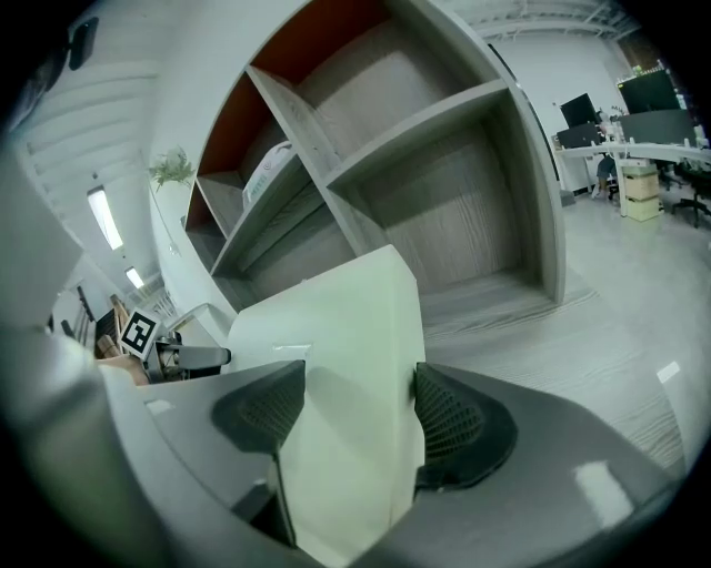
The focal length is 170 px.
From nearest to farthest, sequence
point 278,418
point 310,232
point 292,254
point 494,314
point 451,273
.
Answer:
point 278,418 < point 494,314 < point 451,273 < point 310,232 < point 292,254

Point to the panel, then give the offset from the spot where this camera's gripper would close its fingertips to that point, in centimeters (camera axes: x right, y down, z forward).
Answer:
(332, 354), offset (-0.8, -1.0, -1.2)

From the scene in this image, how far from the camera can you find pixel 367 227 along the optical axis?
26.7cm

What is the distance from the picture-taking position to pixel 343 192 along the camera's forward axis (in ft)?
0.78

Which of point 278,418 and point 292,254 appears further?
point 292,254

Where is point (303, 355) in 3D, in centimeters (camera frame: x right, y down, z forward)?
(-3.6, 4.9, 10.3)

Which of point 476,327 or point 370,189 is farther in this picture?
point 370,189

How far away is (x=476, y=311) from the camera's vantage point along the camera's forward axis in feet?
0.78

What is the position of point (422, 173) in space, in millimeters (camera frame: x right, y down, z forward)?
(113, -189, 252)

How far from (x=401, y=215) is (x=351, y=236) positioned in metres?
0.14

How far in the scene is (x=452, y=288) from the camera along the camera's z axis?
31.9cm

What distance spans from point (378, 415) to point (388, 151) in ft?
0.85

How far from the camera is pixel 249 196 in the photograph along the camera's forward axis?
0.931 feet

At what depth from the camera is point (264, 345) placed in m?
0.13

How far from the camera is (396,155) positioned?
216 millimetres

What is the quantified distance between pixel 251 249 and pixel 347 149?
0.44 m

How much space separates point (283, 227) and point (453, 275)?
0.43 meters

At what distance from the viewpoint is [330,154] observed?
240 mm
